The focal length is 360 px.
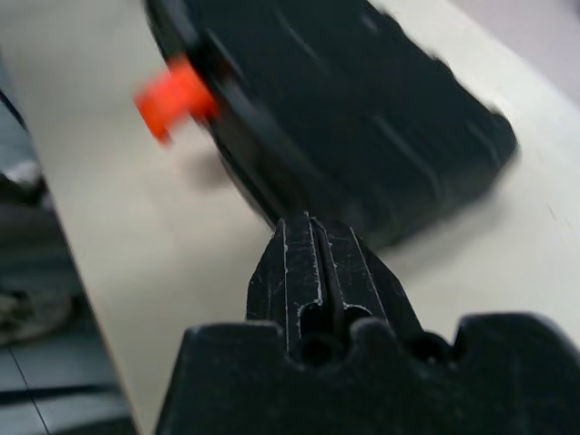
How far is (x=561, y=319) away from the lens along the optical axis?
0.662 feet

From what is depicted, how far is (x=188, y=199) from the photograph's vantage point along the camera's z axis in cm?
21.5

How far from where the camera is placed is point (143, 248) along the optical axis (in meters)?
0.197

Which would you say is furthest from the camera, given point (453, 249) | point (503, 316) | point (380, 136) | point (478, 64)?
point (478, 64)

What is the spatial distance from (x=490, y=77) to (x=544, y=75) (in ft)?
0.159

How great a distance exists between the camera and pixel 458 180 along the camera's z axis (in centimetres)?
17.2

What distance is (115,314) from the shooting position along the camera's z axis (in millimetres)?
178

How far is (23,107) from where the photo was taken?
9.14 inches

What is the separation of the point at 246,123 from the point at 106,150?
11.1cm

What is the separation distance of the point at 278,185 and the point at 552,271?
17.5 cm

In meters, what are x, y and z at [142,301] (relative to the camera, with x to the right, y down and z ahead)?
(-0.075, 0.043, 0.183)

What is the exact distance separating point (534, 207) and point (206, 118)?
21.1 cm

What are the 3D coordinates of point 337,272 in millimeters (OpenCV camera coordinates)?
(10, 11, 73)

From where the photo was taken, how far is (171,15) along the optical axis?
190 mm

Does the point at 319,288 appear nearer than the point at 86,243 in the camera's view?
Yes

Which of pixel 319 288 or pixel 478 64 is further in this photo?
pixel 478 64

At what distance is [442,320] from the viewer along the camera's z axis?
0.638 ft

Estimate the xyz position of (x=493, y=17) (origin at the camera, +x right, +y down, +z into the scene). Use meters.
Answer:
(0.178, -0.175, 0.315)

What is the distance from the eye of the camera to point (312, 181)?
16.0 cm

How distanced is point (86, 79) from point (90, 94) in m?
0.015

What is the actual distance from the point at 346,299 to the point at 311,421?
2.5 centimetres

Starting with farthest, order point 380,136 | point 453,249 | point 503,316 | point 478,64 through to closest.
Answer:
1. point 478,64
2. point 453,249
3. point 380,136
4. point 503,316

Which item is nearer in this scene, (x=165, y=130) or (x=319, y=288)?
(x=319, y=288)
